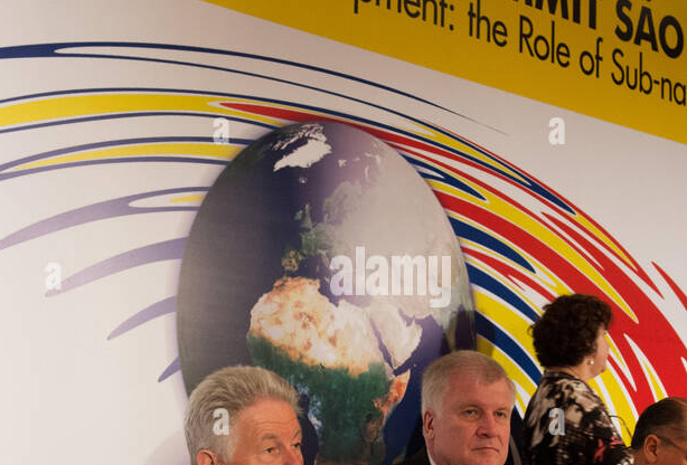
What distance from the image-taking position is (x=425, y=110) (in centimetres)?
431

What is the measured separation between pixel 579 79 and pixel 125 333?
2.32m

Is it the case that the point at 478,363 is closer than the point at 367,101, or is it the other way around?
the point at 478,363

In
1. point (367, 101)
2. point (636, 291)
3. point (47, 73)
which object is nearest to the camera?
point (47, 73)

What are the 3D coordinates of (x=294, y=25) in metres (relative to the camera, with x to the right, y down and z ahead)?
(-0.16, -0.67, 3.96)

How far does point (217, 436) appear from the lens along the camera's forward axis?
7.47ft

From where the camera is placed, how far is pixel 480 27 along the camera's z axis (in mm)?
4537

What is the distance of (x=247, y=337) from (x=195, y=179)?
50 centimetres

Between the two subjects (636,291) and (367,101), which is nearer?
(367,101)

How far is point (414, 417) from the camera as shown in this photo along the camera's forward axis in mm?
4023

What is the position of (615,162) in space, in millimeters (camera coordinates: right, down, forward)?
(1132, -289, 4992)

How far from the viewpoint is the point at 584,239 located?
189 inches

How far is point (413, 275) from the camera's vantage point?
412 cm

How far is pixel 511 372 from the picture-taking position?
435 cm

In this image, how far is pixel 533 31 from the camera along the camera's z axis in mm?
4730

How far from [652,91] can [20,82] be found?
2.92 meters

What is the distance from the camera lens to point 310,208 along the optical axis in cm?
389

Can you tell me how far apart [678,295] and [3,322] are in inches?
120

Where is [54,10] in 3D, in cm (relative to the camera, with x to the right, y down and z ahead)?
(-79, -61, 340)

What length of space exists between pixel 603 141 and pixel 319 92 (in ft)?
4.90

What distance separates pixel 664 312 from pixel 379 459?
1758 mm

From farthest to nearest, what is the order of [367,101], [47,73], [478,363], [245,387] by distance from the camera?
1. [367,101]
2. [47,73]
3. [478,363]
4. [245,387]

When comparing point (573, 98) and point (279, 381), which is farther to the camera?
point (573, 98)
